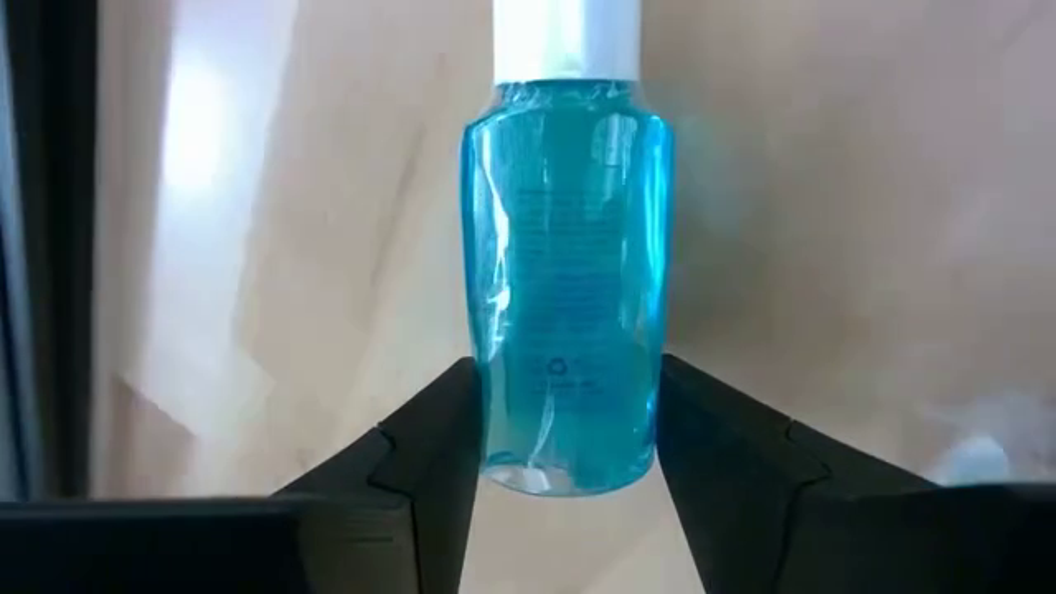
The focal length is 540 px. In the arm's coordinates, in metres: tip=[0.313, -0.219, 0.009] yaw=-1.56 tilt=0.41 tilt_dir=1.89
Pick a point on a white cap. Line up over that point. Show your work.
White cap: pixel (566, 40)
Going straight down, the gripper lands at: (576, 384)
Offset right in the picture ≈ -0.003 m
Offset up in the picture ≈ 0.064 m
Picture right, in the arm's axes = (cos(yaw), sin(yaw)) = (cos(-1.56), sin(-1.56)) = (0.011, -1.000)
Picture up, in the arm's axes = (-sin(yaw), cos(yaw)) = (1.000, 0.011)
Move = offset right · picture right + offset up · picture up = -0.003 · (0.011, -1.000) + 0.064 · (1.000, 0.011) = (0.064, 0.004) m
New position = tip + move = (0.313, -0.219) + (0.064, 0.004) = (0.377, -0.215) m
Distance to move = √(0.064² + 0.004²) = 0.064 m
Lined up to begin with (within 0.02 m)? 0.064 ≥ 0.02, so no
